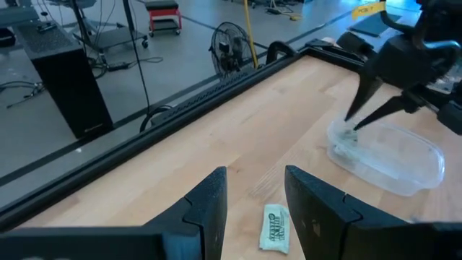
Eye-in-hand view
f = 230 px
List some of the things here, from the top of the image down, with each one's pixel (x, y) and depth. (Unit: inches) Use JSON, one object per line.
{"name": "black fan", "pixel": [229, 48], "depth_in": 65.8}
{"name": "black computer tower", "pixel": [63, 68], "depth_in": 48.9}
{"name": "clear plastic container", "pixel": [398, 161], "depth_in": 14.1}
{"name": "white silica gel packet", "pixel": [274, 235], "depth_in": 10.5}

